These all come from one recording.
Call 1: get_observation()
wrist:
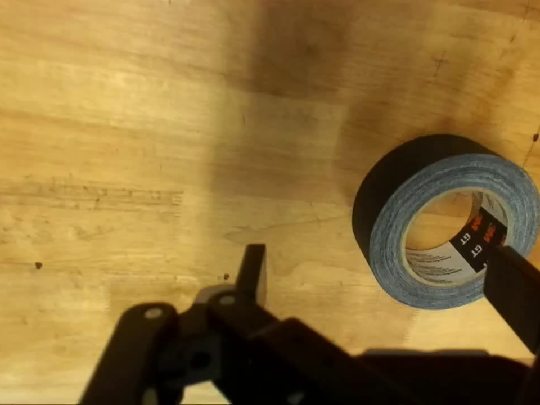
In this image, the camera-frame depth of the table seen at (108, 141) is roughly 28.8 cm.
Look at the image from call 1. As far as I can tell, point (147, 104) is 27.9 cm from the camera.
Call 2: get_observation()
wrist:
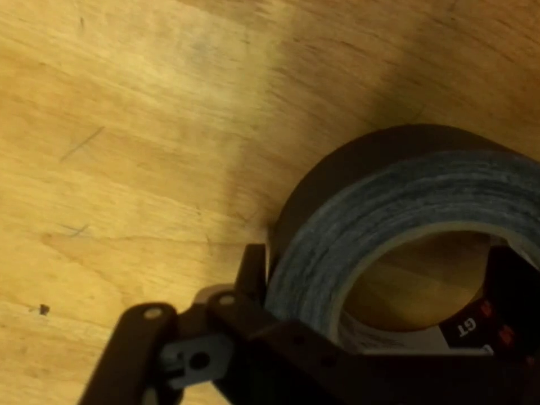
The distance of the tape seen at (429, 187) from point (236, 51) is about 9.0 cm.
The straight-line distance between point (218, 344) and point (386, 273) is 10.4 cm.
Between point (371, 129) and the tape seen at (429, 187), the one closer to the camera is the tape seen at (429, 187).
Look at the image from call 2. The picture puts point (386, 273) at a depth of 19.1 cm.
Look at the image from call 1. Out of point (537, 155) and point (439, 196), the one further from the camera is point (537, 155).
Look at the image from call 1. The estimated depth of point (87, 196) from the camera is 30.4 cm.
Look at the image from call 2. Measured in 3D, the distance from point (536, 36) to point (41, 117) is 19.7 cm.
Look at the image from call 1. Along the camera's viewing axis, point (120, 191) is 30.4 cm out.
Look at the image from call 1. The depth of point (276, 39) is 26.7 cm.
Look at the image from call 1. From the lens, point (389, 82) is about 28.3 cm away.
